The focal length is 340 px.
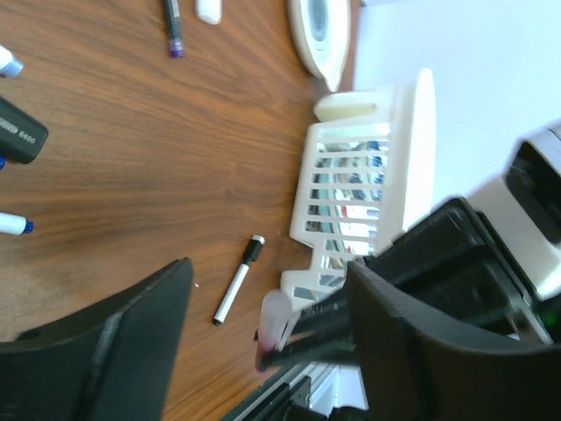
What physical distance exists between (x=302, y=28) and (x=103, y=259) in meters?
0.363

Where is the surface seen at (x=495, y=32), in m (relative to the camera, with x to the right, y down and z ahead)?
(0.405, -0.350, 0.653)

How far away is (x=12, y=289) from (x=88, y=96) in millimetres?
123

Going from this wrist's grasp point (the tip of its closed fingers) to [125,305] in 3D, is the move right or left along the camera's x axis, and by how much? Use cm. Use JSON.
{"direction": "left", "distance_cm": 3.6}

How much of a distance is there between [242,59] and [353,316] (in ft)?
1.009

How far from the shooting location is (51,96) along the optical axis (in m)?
0.196

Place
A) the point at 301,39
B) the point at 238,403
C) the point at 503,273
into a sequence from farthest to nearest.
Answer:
the point at 301,39, the point at 238,403, the point at 503,273

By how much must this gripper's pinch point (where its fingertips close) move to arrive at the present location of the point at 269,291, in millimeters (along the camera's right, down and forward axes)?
(-14, 79, 305)

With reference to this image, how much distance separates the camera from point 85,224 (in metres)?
0.221

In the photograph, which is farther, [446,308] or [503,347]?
[446,308]

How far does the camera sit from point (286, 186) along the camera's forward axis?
0.472 m

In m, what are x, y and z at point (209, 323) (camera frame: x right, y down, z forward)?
(-0.078, 0.111, 0.346)

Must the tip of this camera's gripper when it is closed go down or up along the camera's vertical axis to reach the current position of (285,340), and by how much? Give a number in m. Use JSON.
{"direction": "down", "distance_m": 0.041}

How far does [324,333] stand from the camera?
0.569 feet

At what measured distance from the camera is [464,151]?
0.674 metres

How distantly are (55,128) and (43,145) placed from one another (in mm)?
13

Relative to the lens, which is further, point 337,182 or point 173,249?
point 337,182

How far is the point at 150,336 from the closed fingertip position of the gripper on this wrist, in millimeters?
56

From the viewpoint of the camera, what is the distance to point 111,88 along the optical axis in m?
0.229

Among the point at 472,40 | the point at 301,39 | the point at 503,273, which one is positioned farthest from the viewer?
the point at 472,40

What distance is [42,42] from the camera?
0.622ft

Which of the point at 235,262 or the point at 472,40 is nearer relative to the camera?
the point at 235,262

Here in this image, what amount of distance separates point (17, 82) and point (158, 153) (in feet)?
0.329

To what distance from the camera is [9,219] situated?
0.177m

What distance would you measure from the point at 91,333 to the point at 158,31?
0.829ft

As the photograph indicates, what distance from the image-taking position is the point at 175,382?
1.014 feet

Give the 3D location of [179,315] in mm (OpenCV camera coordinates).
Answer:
(-43, 41, 136)
